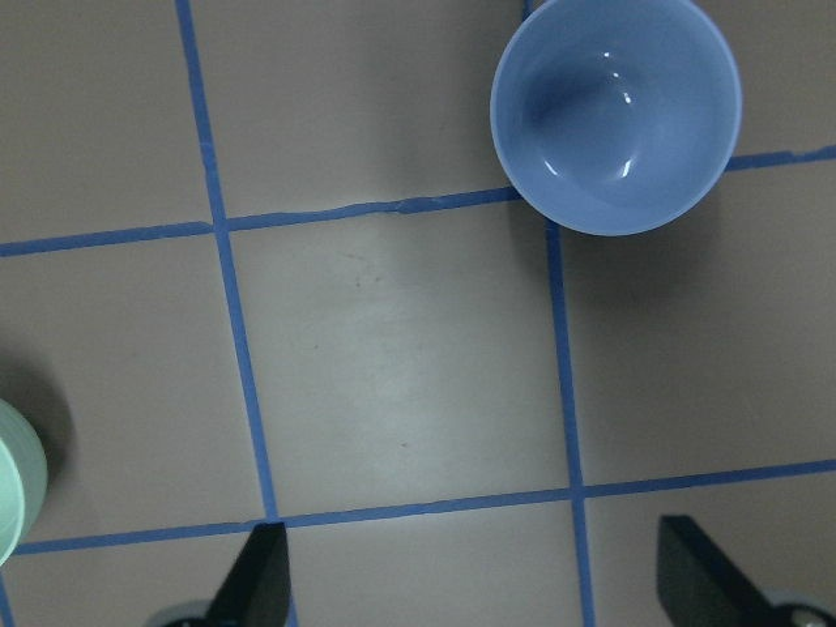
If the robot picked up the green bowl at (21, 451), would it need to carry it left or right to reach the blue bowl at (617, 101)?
right
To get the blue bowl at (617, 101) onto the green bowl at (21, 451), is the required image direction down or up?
down
